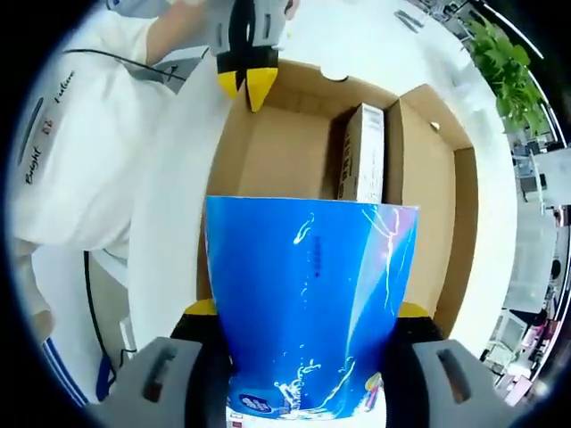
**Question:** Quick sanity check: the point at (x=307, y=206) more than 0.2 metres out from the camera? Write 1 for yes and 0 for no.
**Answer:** 0

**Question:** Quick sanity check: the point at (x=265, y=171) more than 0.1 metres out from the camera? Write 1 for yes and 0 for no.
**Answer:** 1

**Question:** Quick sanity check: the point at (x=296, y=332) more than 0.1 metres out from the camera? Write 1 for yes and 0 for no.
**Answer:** 0

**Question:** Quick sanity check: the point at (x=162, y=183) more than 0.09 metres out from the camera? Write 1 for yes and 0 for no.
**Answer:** 1

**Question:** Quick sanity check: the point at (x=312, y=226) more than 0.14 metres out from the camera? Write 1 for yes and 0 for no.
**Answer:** 0

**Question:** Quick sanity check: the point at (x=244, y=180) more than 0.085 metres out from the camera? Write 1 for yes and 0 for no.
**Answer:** 1

